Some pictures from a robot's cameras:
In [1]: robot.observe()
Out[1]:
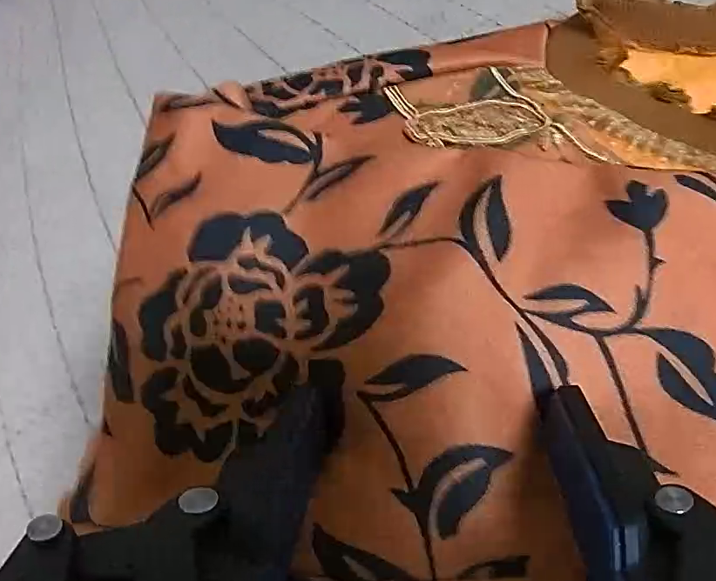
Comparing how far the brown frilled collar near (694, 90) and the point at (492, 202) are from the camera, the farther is the brown frilled collar near (694, 90).
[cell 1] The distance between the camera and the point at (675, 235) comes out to thirteen centimetres.
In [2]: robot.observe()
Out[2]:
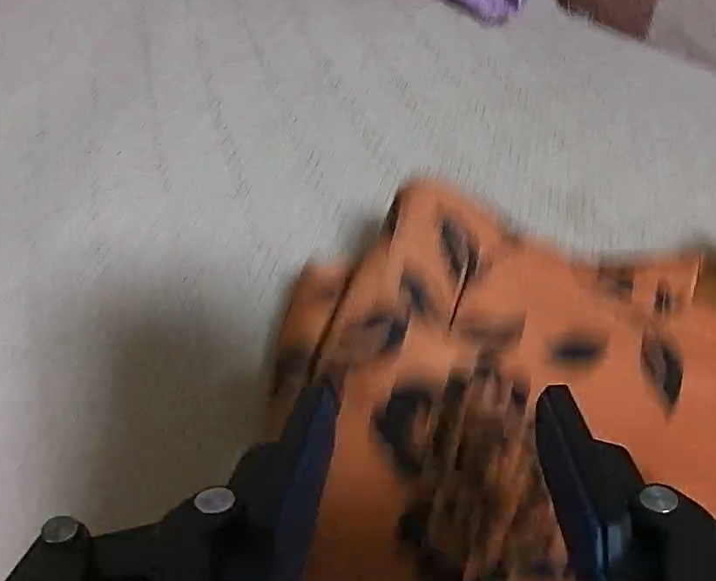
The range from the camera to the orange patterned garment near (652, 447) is fifteen centimetres.
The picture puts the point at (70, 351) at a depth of eighteen centimetres.
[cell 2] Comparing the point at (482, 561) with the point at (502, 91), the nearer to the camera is the point at (482, 561).
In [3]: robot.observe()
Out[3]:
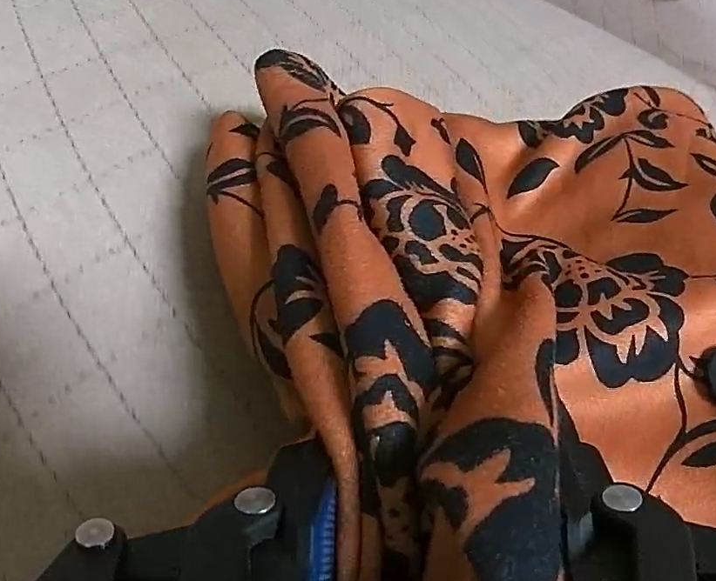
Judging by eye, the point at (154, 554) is seven centimetres from the camera.
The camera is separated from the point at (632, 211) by nineteen centimetres.
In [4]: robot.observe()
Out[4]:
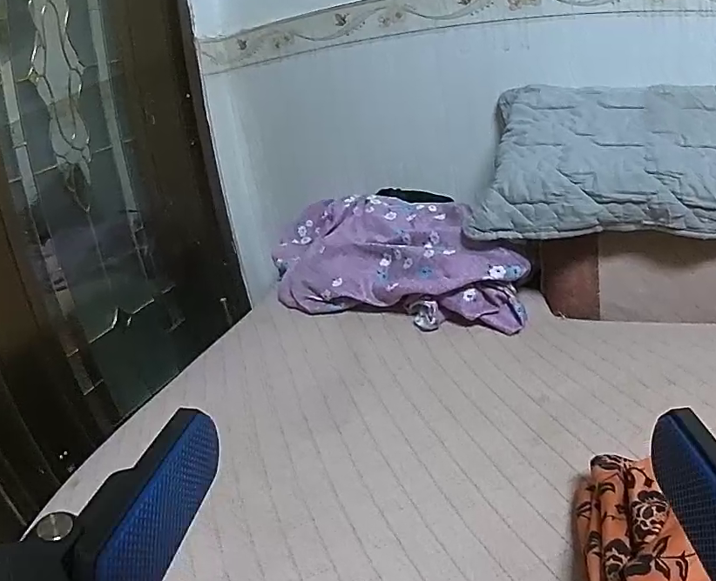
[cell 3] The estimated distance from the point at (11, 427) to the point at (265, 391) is nine centimetres.
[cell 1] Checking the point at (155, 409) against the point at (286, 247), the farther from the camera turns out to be the point at (286, 247).
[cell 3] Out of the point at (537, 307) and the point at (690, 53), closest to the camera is the point at (537, 307).
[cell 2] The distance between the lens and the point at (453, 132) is twenty-seven centimetres.
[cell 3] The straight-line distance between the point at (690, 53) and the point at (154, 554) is seventy-eight centimetres.
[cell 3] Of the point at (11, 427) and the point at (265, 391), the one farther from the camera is the point at (265, 391).
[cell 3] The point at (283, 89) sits seventeen centimetres from the camera.
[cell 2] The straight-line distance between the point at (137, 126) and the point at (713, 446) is thirty centimetres.
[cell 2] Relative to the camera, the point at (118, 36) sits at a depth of thirty-one centimetres.
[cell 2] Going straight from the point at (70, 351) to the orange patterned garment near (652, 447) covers twenty-one centimetres.
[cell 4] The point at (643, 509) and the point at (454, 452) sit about twenty-five centimetres from each other.
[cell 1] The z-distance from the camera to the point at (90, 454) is thirteen centimetres.
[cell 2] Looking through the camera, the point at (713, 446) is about fifteen centimetres away.
